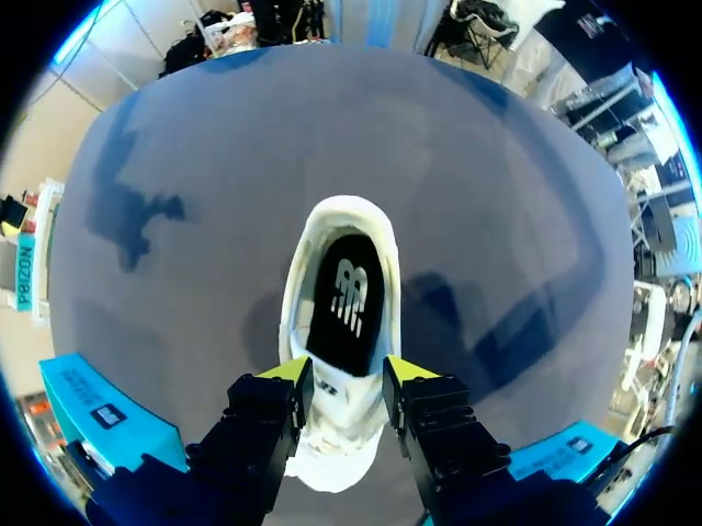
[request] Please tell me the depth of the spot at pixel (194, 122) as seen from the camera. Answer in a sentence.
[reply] The spot at pixel (194, 122) sits about 24.0 cm away.
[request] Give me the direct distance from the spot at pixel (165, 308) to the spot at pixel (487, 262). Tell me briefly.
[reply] About 39.4 cm.
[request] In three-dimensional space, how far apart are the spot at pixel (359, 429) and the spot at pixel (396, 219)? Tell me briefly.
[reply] Around 19.4 cm.
